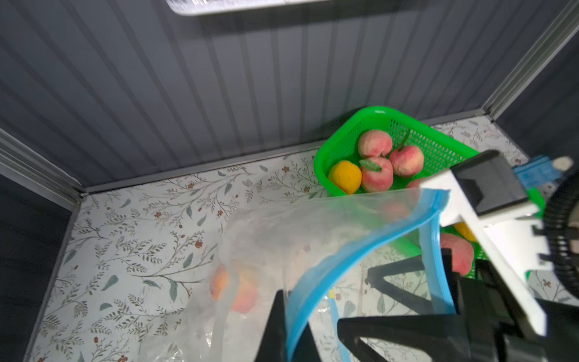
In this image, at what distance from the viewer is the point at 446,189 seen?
12.6 centimetres

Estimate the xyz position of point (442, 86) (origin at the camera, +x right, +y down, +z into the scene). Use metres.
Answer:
(0.397, -0.230, 0.553)

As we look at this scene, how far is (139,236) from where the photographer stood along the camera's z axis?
0.47m

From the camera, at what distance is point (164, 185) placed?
0.53 meters

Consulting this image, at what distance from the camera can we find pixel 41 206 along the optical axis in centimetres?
49.0

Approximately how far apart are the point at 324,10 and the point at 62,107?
1.613 ft

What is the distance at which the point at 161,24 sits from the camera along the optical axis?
324 millimetres

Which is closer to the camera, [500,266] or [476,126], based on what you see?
[500,266]

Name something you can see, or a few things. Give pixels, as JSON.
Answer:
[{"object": "clear zip-top bag", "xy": [265, 234]}]

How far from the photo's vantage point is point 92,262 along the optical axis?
441 mm

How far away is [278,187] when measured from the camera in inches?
20.40

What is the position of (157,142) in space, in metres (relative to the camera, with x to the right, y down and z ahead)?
(-0.301, -0.082, 0.488)

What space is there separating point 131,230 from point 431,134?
687 millimetres

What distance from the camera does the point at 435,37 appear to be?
44.4 centimetres

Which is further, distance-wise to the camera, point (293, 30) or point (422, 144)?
point (422, 144)

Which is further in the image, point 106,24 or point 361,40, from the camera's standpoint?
point 361,40

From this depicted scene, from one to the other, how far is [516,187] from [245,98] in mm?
428
